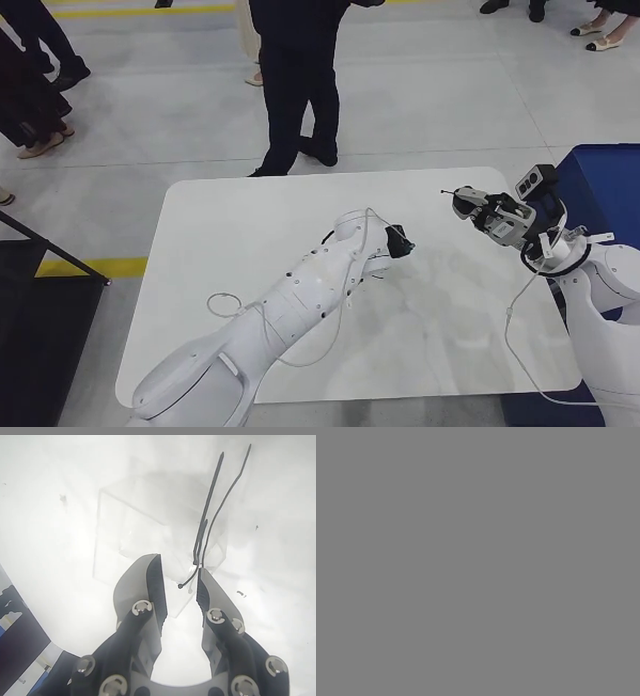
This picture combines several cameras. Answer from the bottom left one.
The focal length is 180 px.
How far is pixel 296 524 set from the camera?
0.118m

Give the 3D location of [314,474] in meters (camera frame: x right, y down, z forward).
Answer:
(0.100, -0.059, 0.097)

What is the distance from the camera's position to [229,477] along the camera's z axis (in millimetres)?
120

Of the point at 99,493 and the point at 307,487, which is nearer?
the point at 307,487

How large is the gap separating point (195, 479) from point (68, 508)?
0.452 feet

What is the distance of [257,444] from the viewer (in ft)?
0.337

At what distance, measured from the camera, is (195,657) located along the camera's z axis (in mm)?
313

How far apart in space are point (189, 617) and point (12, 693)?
5.278m

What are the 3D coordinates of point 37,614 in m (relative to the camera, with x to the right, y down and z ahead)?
(-0.280, 0.114, 0.429)

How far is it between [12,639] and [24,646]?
11.2cm

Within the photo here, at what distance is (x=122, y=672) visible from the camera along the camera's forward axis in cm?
6.5

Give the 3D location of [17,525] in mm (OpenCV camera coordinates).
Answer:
(-183, -52, 244)

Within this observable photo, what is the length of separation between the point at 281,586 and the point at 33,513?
0.284 m

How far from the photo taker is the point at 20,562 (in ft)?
0.995

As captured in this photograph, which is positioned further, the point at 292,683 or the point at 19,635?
the point at 19,635

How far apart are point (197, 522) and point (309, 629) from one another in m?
0.177

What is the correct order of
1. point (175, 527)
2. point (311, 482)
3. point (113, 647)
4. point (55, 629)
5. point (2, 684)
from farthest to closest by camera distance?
point (2, 684) > point (55, 629) > point (175, 527) > point (311, 482) > point (113, 647)

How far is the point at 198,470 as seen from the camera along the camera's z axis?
125 mm

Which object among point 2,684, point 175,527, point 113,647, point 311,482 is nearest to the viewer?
point 113,647

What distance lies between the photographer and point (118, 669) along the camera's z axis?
2.61 inches

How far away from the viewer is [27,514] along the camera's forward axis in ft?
0.737

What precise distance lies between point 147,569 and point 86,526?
122 mm

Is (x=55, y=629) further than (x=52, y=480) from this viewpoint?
Yes
